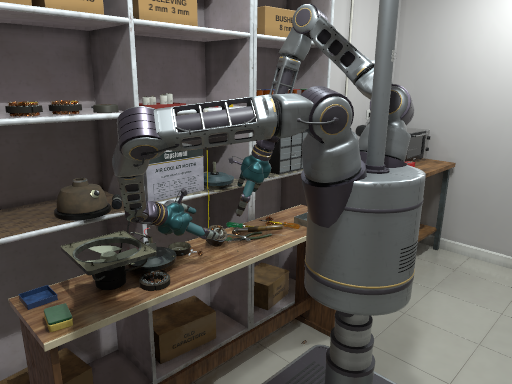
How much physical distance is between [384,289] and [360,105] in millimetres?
2481

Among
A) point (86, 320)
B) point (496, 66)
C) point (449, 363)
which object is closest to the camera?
point (86, 320)

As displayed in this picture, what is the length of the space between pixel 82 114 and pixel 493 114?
306.2cm

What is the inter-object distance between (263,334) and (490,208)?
2.307 metres

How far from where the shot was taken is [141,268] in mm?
1504

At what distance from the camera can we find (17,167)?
5.302 ft

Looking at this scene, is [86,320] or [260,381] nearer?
[86,320]

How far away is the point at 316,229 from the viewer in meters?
1.226

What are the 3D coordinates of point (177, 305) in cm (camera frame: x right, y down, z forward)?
(-43.4, 62.8, 222.9)

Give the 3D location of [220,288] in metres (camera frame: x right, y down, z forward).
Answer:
(-0.215, 0.584, 2.438)

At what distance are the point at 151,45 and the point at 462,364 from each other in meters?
2.296

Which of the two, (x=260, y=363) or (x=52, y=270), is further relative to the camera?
(x=260, y=363)

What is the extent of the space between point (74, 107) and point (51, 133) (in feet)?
1.123

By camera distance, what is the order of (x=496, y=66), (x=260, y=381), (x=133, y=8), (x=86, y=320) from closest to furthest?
(x=86, y=320), (x=133, y=8), (x=260, y=381), (x=496, y=66)

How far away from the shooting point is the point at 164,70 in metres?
1.996

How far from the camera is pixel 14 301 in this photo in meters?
1.334

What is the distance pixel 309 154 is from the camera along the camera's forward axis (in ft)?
3.682

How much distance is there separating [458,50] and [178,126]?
3.100 m

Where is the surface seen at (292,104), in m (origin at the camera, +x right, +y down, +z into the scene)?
(0.091, -0.218, 1.004)

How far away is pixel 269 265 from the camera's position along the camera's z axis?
107.30 inches

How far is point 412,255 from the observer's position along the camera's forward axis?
47.32 inches

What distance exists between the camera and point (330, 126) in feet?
3.401

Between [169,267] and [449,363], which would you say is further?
[449,363]
